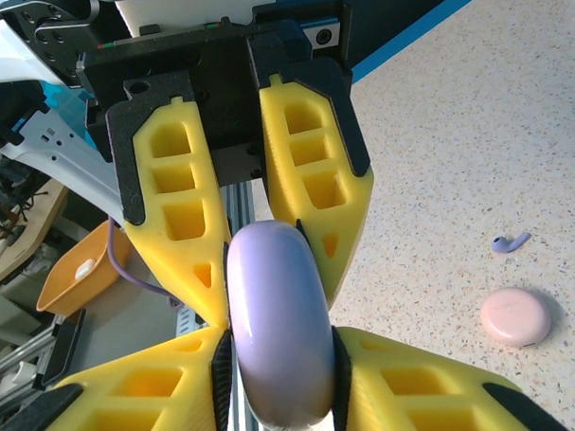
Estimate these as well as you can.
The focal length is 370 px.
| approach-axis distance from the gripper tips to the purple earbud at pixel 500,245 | 23.0 cm. |
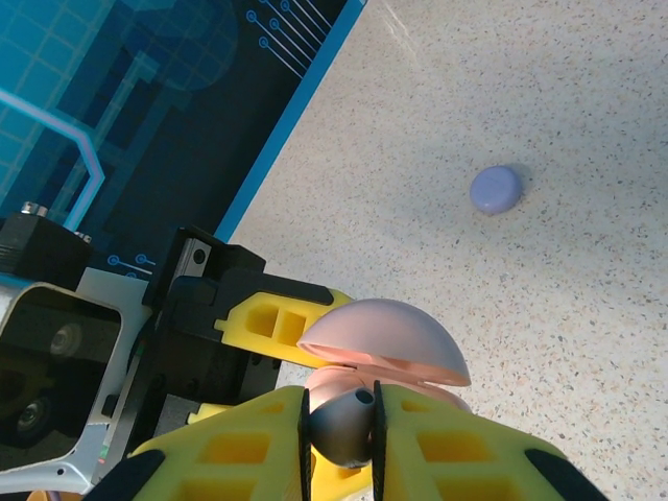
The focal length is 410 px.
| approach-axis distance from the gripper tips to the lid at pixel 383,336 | 1.3 cm. |
